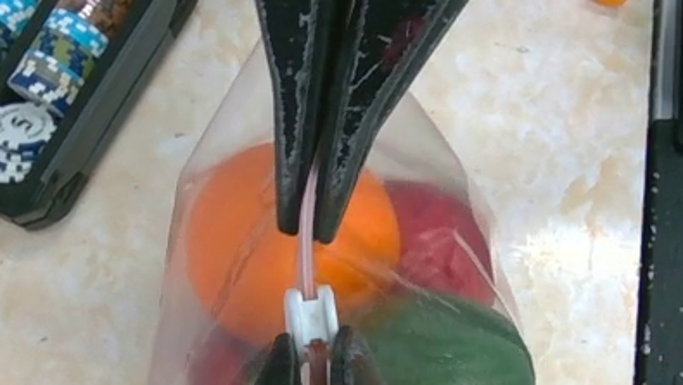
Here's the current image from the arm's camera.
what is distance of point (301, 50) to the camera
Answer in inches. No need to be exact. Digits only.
5
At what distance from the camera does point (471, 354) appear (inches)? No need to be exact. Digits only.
8
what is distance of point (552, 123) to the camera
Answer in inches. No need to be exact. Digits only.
20
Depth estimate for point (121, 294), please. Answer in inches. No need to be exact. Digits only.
18
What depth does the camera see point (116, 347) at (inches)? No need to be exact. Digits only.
18
